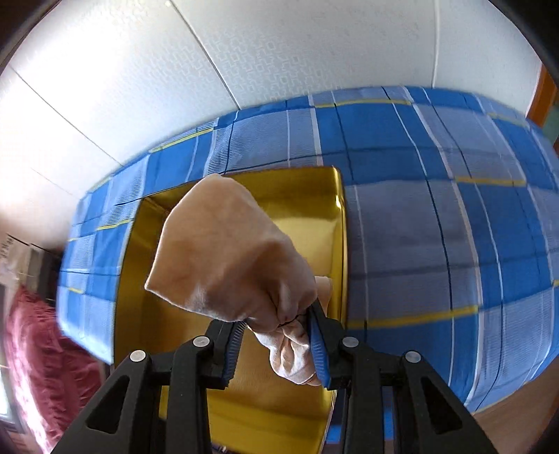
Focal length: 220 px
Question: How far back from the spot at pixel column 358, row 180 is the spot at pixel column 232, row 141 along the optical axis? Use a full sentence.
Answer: Along the optical axis, the spot at pixel column 232, row 141 lies beyond the spot at pixel column 358, row 180 by 8 cm.

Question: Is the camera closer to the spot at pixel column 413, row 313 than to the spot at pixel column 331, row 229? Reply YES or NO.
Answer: YES

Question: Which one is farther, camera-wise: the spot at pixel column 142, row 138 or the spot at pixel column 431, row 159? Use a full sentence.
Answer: Of the spot at pixel column 142, row 138 and the spot at pixel column 431, row 159, the one sitting further away is the spot at pixel column 142, row 138.

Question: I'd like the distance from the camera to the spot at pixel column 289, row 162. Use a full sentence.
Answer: The camera depth at the spot at pixel column 289, row 162 is 26 cm.

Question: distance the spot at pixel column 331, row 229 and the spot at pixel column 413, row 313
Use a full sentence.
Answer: distance from the spot at pixel column 331, row 229 to the spot at pixel column 413, row 313 is roughly 12 cm

